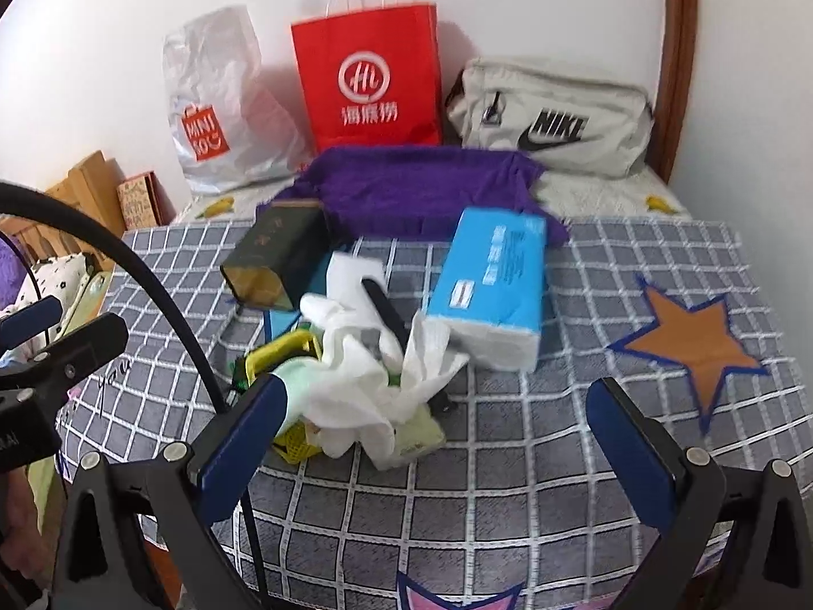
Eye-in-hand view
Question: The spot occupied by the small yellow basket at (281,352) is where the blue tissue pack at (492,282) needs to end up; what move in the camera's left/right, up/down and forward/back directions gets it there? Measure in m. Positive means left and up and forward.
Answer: 0.173, -0.058, -0.012

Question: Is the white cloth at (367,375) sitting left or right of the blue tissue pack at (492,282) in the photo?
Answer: left

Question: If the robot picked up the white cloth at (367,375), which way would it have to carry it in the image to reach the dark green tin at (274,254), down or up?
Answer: up

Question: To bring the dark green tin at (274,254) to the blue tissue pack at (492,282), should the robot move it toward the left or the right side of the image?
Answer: right

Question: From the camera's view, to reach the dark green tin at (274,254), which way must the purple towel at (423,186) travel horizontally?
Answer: left

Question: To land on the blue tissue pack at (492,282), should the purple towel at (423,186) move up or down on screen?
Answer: down

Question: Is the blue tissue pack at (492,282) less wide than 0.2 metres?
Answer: Yes

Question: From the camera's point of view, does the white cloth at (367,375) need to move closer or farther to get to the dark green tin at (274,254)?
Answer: farther

